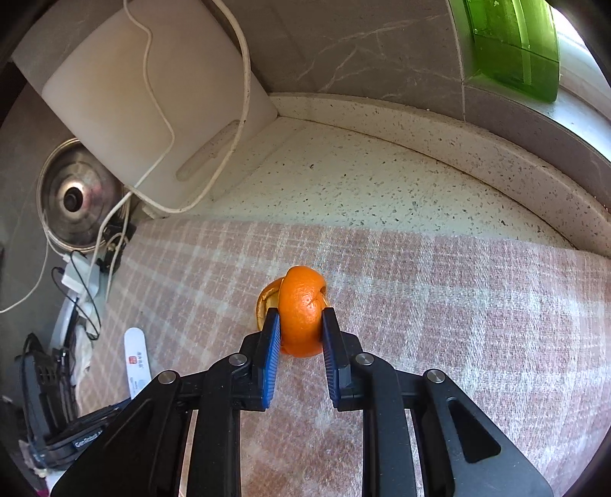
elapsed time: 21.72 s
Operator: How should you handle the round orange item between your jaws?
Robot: Gently, without squeezing hard.
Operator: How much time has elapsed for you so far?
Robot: 21.72 seconds have elapsed.
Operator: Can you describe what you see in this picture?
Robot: Two black gripper jaws with blue on the tips are around a small orange item above a checked cloth on a speckled counter, with cables, a metal lid and a white board to the left and a green container at the upper right.
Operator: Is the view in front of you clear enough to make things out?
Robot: Yes, the scene is well lit and mostly sharp.
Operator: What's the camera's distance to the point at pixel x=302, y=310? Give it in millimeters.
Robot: about 108 mm
